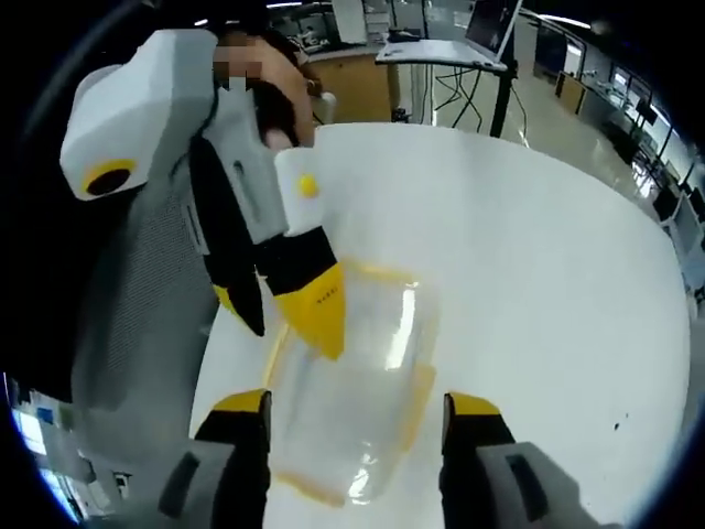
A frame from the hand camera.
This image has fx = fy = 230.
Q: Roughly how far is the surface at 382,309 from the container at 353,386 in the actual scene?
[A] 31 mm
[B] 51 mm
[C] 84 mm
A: [C] 84 mm
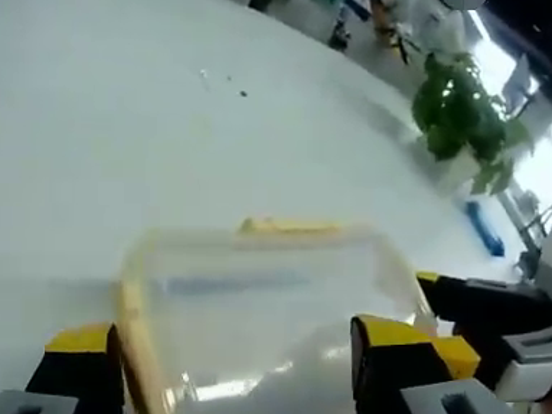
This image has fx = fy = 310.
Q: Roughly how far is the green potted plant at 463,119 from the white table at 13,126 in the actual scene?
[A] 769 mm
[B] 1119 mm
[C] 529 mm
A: [A] 769 mm
